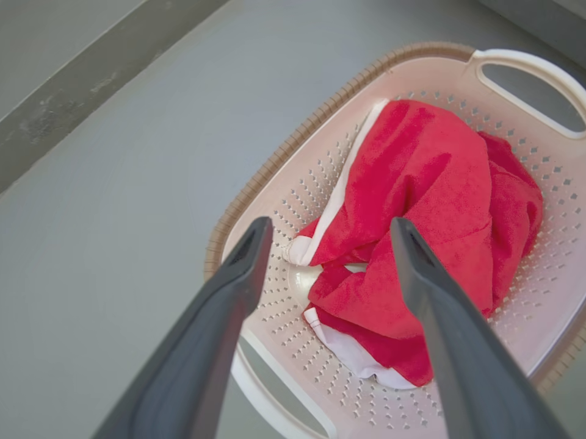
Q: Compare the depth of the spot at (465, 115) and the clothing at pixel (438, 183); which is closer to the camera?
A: clothing at pixel (438, 183)
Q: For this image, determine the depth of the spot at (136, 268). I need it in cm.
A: 40.8
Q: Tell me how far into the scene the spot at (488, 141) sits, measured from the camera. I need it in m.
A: 0.236
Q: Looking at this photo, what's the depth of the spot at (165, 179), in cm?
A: 43.6
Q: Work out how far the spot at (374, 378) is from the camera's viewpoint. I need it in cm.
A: 29.7
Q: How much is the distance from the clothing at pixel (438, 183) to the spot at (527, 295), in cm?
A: 12.4
